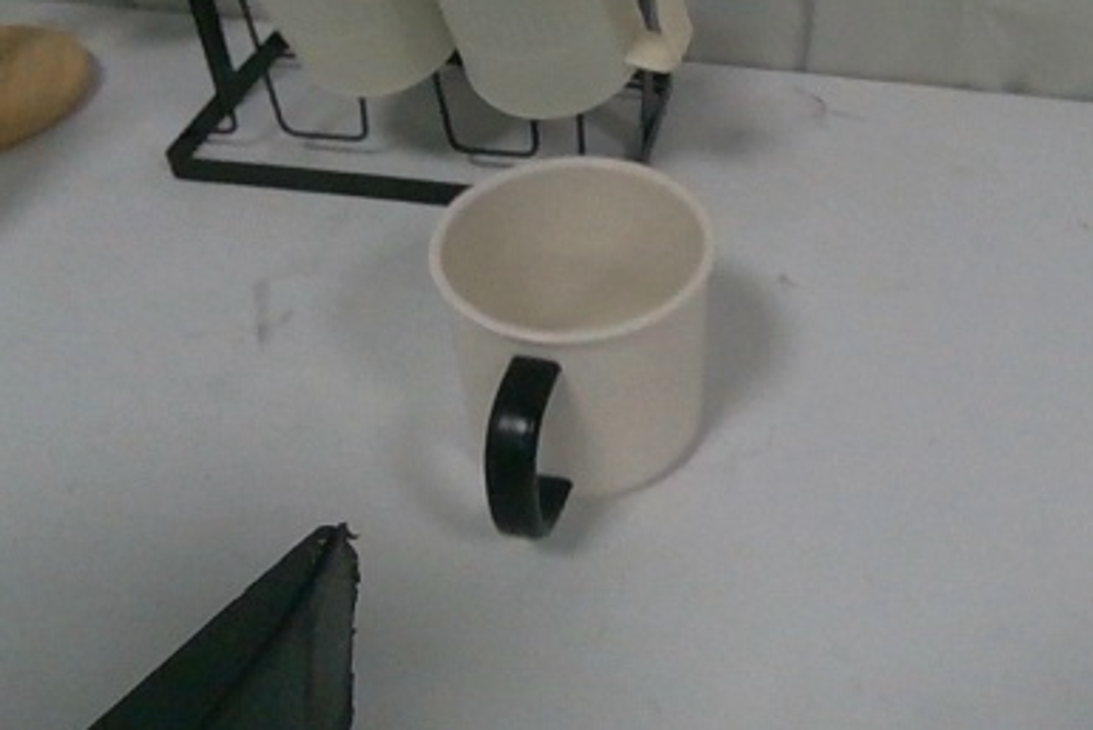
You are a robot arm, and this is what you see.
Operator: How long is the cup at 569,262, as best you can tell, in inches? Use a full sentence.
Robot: Tip to tip, the cup at 569,262 measures about 4.6 inches.
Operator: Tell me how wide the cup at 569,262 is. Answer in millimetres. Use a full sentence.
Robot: To fit around the cup at 569,262, the fingers should spread 80 millimetres.
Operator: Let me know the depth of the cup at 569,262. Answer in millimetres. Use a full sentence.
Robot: The camera sees the cup at 569,262 at a depth of 433 millimetres.
